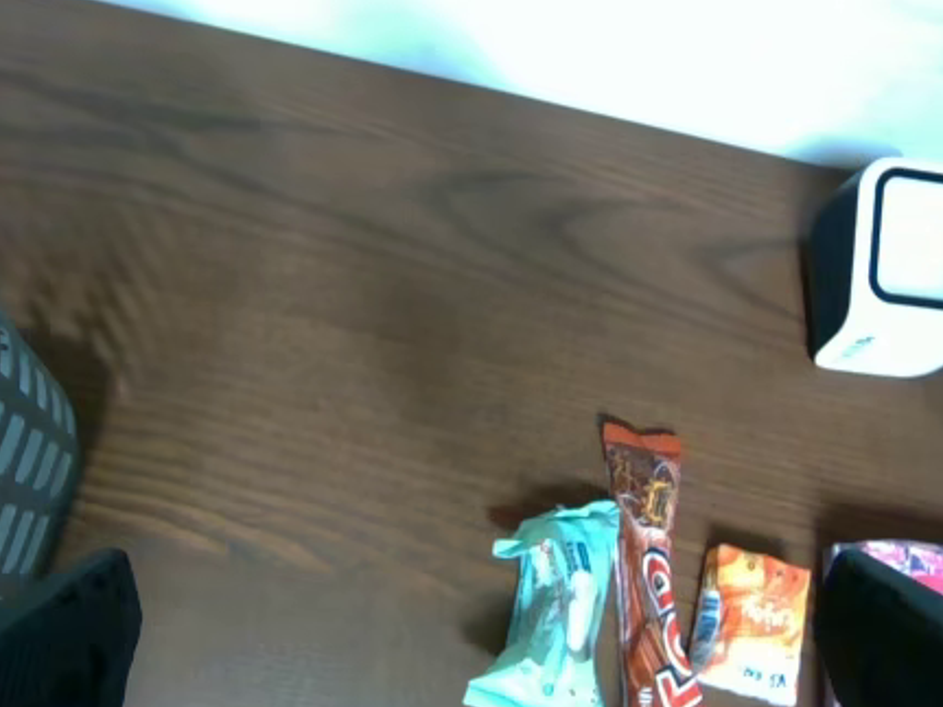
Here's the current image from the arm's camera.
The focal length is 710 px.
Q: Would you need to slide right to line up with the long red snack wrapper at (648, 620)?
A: Yes.
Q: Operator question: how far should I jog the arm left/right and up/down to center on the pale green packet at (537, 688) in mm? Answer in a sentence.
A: Correction is 31 millimetres right and 237 millimetres down.
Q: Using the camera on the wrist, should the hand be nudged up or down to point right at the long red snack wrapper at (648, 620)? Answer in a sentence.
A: I'd say down.
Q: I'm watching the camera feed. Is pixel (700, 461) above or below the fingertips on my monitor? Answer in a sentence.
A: Pixel (700, 461) appears above the fingertips in the photo.
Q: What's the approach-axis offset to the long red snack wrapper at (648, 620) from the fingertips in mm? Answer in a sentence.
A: The long red snack wrapper at (648, 620) is 206 millimetres ahead.
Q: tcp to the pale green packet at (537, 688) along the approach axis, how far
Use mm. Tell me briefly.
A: 167 millimetres more.
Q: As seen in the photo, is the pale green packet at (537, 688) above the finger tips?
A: No.
